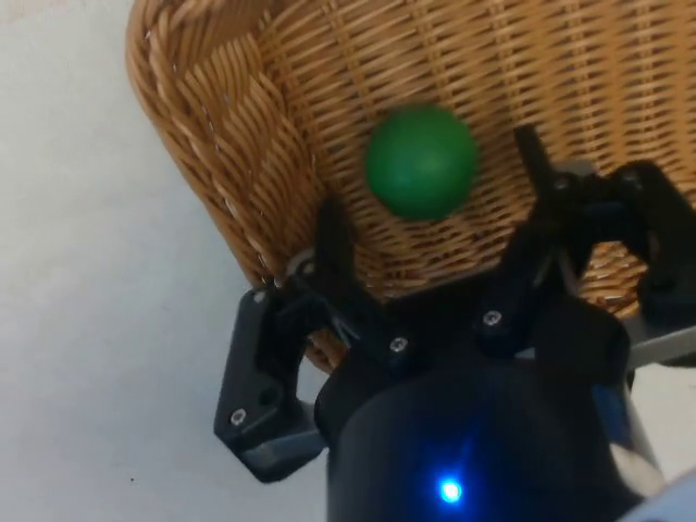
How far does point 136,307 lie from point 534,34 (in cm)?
22.8

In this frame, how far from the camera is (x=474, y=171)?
0.243 metres

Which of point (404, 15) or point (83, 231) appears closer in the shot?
point (404, 15)

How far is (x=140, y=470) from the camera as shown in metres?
0.429

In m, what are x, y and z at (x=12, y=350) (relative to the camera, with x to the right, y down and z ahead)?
(-0.182, 0.042, 0.361)

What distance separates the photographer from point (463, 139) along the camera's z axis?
23.5cm

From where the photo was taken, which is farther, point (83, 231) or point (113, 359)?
point (113, 359)

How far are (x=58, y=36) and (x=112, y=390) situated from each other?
0.204 metres

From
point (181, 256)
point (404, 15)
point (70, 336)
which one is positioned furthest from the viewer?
point (70, 336)

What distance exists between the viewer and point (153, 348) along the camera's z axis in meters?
0.360

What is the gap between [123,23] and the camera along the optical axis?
25.2 cm

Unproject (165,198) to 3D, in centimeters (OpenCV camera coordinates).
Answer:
(-8.3, -3.4, 30.0)

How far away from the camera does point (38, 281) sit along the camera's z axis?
0.330 meters

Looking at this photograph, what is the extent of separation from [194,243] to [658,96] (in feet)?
0.687

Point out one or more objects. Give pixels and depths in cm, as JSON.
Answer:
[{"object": "ball", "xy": [421, 161], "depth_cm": 23.1}]

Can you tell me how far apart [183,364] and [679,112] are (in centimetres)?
27.2

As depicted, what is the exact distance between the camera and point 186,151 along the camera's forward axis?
0.682ft

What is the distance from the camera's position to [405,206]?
0.242 metres
